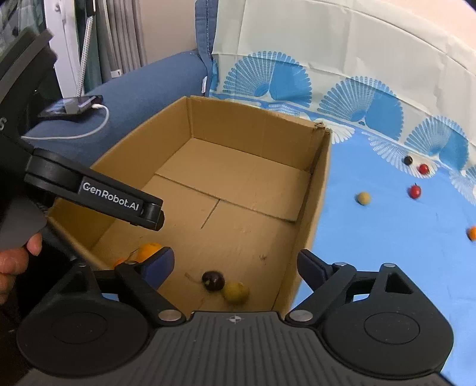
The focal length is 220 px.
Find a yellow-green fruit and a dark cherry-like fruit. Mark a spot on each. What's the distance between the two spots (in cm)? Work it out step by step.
Yellow-green fruit: pixel (236, 292), depth ≈ 24.2 cm
Dark cherry-like fruit: pixel (212, 280), depth ≈ 24.6 cm
Offset across the image ≈ 3.1 cm
Depth offset = 24.6 - 24.2 = 0.4 cm
Straight-line distance = √(offset across the image² + depth offset²) = √(3.1² + 0.4²) = 3.1 cm
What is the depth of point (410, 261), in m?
0.296
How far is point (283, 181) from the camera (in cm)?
38.9
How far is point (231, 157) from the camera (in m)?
0.428
